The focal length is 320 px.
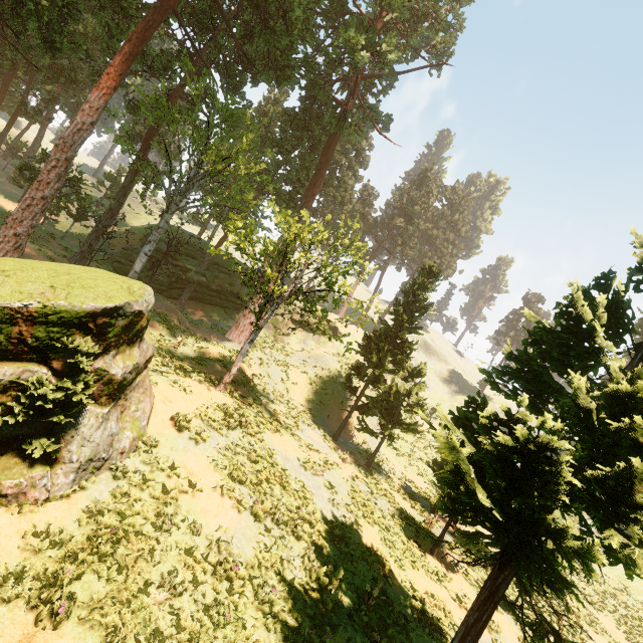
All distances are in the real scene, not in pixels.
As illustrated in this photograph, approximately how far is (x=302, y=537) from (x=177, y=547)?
14.7ft

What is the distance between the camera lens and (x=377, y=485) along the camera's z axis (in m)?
20.2

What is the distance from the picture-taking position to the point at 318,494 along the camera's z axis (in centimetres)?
1379

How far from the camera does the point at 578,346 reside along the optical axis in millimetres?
8125

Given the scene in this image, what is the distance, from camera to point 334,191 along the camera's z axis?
47.1 metres

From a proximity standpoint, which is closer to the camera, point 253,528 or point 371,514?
point 253,528

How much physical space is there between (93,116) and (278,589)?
949 inches

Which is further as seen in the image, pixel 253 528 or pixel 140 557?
pixel 253 528

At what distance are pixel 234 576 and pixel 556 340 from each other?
10.2m

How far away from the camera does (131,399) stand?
32.6ft

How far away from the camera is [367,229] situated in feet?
195

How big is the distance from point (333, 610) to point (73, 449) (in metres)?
8.38

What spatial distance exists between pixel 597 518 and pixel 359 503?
1155 cm

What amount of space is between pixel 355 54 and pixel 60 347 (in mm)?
22278

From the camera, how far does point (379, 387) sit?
2536 centimetres

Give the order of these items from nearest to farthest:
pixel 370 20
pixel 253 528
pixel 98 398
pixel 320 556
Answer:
pixel 98 398, pixel 253 528, pixel 320 556, pixel 370 20

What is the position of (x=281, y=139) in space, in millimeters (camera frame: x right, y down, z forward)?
(-4073, -18717, 33000)

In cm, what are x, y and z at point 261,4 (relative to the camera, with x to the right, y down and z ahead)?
(-429, -2275, 2308)

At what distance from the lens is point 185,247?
36750 millimetres

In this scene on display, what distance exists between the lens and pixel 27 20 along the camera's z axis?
49.2ft

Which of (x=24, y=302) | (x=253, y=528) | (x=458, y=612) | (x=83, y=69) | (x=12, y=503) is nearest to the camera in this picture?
(x=24, y=302)

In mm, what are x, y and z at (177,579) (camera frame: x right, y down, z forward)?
(-3267, 5840, 7285)

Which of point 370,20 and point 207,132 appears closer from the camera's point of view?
point 207,132
